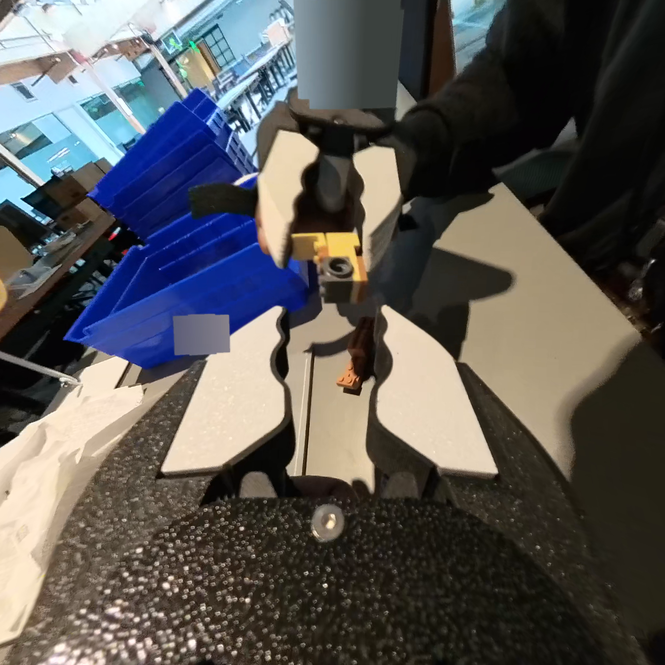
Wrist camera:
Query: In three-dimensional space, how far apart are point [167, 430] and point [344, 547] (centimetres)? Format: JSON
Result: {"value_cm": 5}
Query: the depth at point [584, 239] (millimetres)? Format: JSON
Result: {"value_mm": 229}
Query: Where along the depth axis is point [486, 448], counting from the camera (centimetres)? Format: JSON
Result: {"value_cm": 7}
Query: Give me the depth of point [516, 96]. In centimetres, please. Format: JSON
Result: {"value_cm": 28}
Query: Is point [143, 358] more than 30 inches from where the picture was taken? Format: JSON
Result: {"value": false}
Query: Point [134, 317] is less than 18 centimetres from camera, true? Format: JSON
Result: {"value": false}
